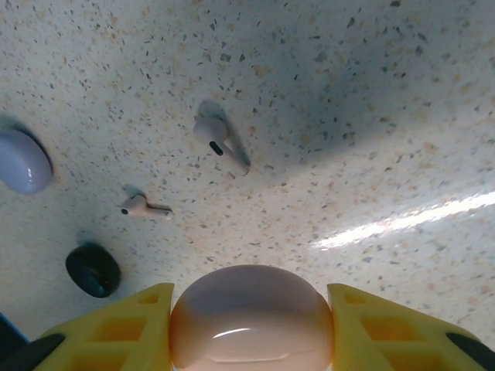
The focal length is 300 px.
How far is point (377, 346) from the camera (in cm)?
5.9
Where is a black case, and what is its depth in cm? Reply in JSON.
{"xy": [93, 270], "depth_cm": 23.8}
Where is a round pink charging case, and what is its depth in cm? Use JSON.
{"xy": [251, 321], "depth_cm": 7.5}
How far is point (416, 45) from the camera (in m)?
0.098
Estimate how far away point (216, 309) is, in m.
0.076
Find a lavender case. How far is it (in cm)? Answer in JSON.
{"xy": [23, 161], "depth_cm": 20.3}
